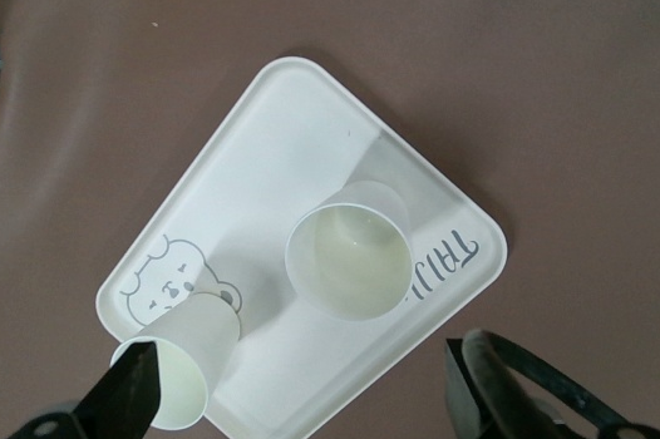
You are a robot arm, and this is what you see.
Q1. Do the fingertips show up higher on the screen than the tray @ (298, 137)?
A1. no

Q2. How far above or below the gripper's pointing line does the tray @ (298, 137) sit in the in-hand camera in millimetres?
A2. 61 mm up

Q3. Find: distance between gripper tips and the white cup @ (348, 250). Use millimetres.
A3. 190 mm

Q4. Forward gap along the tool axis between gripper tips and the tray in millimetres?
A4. 200 mm

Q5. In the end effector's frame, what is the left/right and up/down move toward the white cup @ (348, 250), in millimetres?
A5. 24 mm to the right and 20 mm down

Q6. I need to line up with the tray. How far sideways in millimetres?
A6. 13 mm to the left

